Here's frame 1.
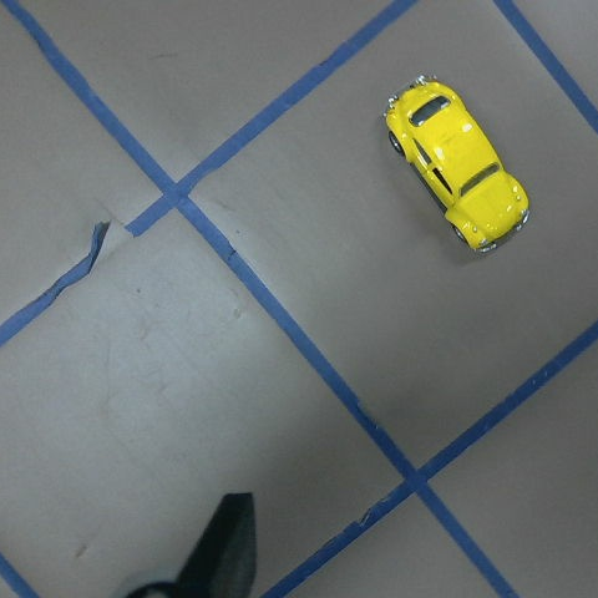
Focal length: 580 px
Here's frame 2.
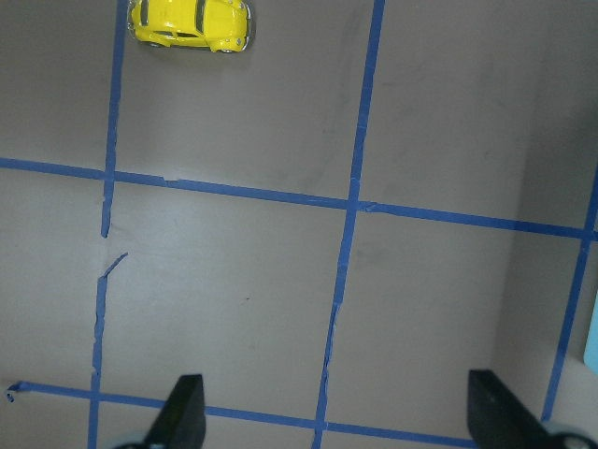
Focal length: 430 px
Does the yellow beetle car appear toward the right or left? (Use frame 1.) right
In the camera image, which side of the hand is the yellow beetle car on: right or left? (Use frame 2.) left
